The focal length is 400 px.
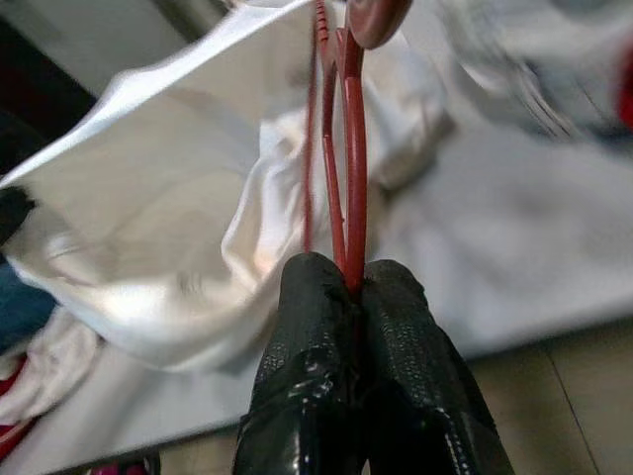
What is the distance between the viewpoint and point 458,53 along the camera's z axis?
0.853 ft

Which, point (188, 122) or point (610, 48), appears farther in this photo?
point (188, 122)

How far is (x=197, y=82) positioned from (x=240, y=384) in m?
0.190

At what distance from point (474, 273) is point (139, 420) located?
284mm

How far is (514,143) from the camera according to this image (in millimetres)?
256

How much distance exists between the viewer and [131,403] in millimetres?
351

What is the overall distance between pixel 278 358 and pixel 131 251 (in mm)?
221

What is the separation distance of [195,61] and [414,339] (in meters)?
0.210

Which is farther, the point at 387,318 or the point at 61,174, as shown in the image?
the point at 61,174

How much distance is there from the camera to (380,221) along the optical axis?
291 mm

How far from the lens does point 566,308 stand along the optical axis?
179mm

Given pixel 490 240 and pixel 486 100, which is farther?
pixel 486 100

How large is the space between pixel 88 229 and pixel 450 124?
0.868 feet

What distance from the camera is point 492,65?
8.92 inches

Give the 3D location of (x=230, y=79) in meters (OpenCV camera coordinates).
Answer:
(-0.050, -0.090, 0.235)

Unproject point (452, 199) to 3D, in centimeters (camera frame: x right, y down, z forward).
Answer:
(8.9, -2.2, 26.1)

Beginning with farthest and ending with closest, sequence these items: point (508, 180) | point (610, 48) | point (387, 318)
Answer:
point (508, 180) > point (610, 48) > point (387, 318)

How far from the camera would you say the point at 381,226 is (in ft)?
0.941

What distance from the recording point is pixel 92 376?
1.456ft

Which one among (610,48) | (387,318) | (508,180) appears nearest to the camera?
(387,318)

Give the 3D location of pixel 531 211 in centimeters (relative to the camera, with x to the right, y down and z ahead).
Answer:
(11.8, -1.2, 21.8)

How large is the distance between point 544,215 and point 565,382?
0.795m

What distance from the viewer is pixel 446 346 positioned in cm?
6.7
